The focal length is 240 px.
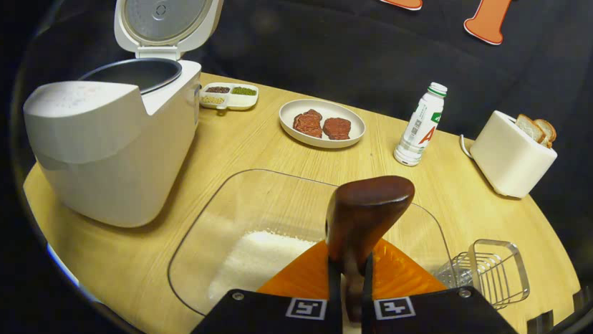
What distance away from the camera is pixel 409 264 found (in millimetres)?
99

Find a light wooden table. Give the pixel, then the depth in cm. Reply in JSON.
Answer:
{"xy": [247, 145], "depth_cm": 45.2}

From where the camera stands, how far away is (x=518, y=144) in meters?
0.317

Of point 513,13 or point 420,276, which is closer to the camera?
point 420,276

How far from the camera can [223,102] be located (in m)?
0.556

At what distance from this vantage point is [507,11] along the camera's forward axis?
1.089ft

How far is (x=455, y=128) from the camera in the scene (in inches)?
27.18

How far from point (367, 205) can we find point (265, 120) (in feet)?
1.628

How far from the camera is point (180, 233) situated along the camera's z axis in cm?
26.6

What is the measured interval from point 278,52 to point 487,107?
794 millimetres

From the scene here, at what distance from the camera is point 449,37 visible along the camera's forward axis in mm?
490

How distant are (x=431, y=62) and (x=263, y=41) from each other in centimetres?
58.5

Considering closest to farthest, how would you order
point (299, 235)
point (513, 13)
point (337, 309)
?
1. point (337, 309)
2. point (299, 235)
3. point (513, 13)

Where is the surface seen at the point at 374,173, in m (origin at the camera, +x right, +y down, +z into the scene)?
(0.148, 0.015, 0.424)

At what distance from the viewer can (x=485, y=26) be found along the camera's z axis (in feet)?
1.346

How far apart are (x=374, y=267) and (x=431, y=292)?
0.033 metres

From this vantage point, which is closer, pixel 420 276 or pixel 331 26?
pixel 420 276

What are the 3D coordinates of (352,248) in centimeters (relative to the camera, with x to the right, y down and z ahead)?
(2.3, 4.2, 9.5)
